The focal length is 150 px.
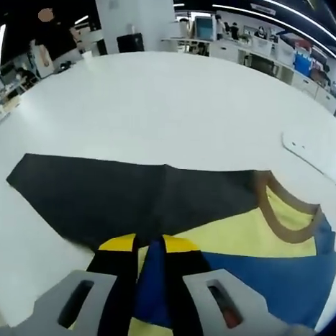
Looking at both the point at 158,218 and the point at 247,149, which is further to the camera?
the point at 247,149

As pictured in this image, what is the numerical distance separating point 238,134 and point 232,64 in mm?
591

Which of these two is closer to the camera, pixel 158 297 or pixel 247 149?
pixel 158 297

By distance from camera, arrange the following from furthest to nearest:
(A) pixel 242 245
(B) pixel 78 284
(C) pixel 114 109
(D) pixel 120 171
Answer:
(C) pixel 114 109 > (D) pixel 120 171 > (A) pixel 242 245 > (B) pixel 78 284

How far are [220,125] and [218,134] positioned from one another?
0.089 feet

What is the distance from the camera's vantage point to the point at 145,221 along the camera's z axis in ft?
0.528

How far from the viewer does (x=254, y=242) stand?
0.449ft

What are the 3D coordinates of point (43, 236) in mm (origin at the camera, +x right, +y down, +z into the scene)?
(-167, 95, 140)

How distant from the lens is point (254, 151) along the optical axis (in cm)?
22.3

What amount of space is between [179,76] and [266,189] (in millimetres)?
423

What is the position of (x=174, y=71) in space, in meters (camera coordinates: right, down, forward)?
(0.035, -0.338, 0.461)

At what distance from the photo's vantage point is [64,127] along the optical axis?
0.934 ft

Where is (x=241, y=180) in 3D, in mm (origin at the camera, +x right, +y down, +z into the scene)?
(96, 15, 182)

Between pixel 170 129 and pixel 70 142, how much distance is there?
194 millimetres

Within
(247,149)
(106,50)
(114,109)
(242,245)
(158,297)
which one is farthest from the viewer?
(106,50)

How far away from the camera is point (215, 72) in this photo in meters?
0.460

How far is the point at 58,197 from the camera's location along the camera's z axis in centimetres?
17.7

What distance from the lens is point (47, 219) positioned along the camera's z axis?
0.508 feet

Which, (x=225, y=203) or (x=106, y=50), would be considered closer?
(x=225, y=203)

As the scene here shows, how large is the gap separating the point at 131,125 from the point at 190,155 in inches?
4.97

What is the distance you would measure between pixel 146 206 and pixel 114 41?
3.088m

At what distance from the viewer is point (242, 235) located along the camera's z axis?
14.4 centimetres

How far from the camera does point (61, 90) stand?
478mm
